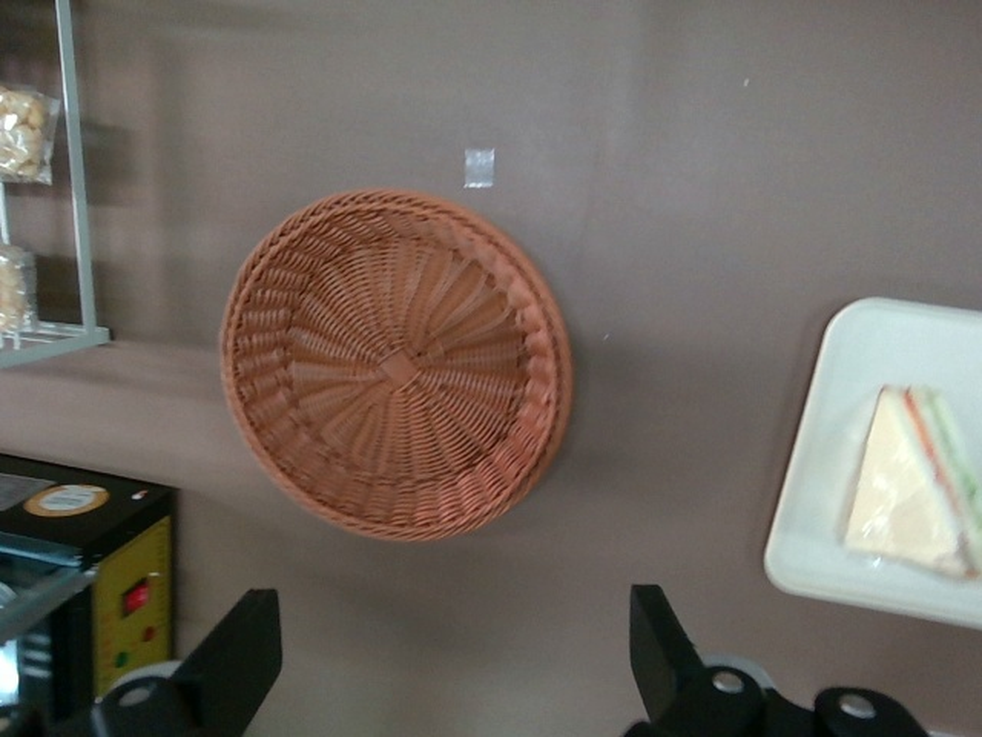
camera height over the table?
around 20.1 in
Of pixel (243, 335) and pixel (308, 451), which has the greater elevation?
pixel (243, 335)
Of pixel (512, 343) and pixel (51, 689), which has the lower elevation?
pixel (512, 343)
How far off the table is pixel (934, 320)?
around 0.0 in
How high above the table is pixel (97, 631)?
around 4.5 in
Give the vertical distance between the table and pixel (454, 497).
around 1.4 in
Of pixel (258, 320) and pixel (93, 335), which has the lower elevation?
pixel (93, 335)
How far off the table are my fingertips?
around 14.5 in
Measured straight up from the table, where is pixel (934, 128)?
around 0.0 in
